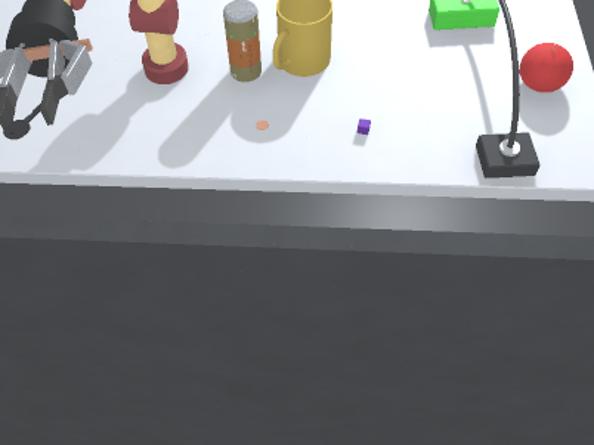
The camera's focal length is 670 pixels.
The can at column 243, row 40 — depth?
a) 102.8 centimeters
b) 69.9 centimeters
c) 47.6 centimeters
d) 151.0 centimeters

a)

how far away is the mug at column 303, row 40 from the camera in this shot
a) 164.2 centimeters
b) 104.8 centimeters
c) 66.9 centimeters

b)

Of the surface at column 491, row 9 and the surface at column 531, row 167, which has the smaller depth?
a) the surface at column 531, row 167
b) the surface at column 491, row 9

a)

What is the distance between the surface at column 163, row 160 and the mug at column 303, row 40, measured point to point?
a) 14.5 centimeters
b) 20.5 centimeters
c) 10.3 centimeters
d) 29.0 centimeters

d)

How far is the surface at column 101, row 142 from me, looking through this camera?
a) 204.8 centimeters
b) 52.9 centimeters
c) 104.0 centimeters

c)

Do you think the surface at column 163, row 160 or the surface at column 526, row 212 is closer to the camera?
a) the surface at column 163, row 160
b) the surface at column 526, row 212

a)

